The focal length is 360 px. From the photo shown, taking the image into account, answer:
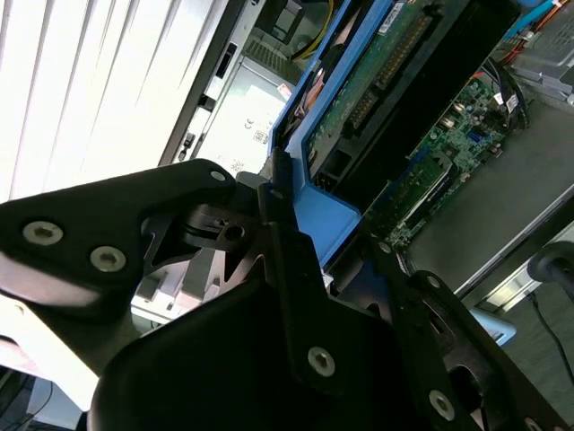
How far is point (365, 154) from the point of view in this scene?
0.13 meters

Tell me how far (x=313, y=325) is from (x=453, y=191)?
0.48m

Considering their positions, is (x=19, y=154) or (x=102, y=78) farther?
(x=19, y=154)

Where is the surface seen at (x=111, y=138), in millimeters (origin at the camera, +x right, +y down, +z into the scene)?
(-231, -98, 467)

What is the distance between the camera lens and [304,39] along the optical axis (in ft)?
1.29

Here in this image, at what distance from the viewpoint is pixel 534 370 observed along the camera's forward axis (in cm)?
218.4

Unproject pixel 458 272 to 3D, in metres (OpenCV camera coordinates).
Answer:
(0.195, 0.067, 0.399)

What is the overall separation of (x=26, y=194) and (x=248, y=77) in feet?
1.40

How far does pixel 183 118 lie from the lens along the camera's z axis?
11.12 inches

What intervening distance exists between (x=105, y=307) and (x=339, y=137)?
96 mm

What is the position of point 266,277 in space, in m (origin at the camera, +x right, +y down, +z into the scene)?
(-0.005, 0.015, 0.085)

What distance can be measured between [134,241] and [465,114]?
459 millimetres

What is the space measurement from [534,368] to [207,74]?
8.910 feet

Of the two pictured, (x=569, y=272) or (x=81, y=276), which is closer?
(x=81, y=276)

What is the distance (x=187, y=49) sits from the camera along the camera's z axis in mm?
412

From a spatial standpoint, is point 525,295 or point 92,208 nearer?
point 92,208

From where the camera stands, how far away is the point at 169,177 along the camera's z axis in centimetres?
9.6

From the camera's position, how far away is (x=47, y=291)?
62 millimetres

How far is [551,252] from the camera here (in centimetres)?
56.2

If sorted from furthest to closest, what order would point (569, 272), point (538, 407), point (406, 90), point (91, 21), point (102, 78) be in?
point (569, 272), point (102, 78), point (91, 21), point (406, 90), point (538, 407)

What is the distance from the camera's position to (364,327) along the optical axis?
0.09 meters

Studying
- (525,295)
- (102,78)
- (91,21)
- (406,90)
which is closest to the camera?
(406,90)

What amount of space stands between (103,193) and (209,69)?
0.21 meters
